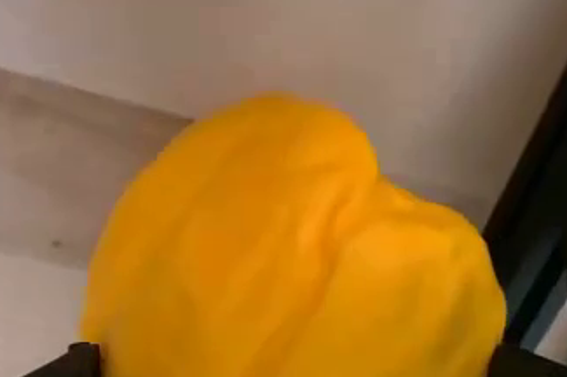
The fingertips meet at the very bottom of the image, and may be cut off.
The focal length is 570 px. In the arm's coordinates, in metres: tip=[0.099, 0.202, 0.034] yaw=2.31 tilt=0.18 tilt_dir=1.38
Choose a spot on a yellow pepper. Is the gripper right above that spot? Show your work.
Yellow pepper: pixel (290, 308)
Spot straight below the gripper: (309, 365)
Gap right in the picture ≈ -0.006 m
Gap up in the picture ≈ 0.019 m
Picture right, in the arm's axes = (cos(yaw), sin(yaw)) = (cos(2.31), sin(2.31)) = (-0.674, 0.739)
Picture up, in the arm's axes = (-sin(yaw), cos(yaw)) = (-0.739, -0.674)
Move = gap right * picture right + gap up * picture up = -0.006 * (-0.674, 0.739) + 0.019 * (-0.739, -0.674) = (-0.010, -0.017) m
New position = tip + move = (0.099, 0.202) + (-0.010, -0.017) = (0.089, 0.185) m
Length of the move = sqrt((-0.010)^2 + (-0.017)^2) = 0.01972 m
Lined up (within 0.02 m)? 0.01972 < 0.02, so yes
